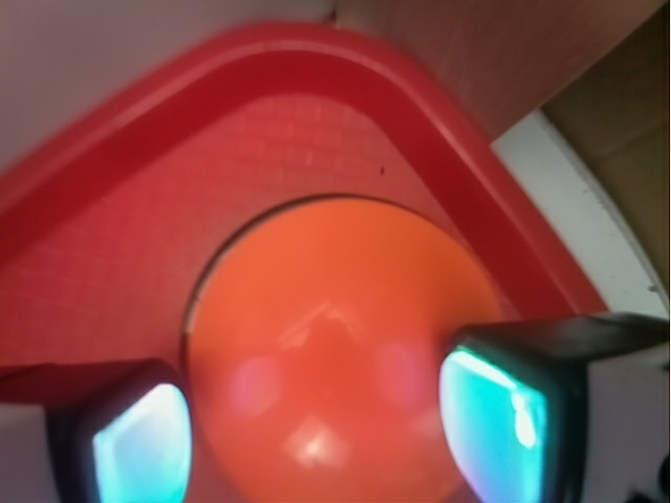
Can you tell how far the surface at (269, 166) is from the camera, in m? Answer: Its depth is about 0.120 m.
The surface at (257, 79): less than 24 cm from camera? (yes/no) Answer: yes
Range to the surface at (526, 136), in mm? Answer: Roughly 134 mm.
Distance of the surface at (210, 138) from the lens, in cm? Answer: It's roughly 12.1 cm from the lens.
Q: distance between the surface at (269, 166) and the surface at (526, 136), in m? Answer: Looks like 0.103 m.
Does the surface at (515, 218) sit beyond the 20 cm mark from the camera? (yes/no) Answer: no
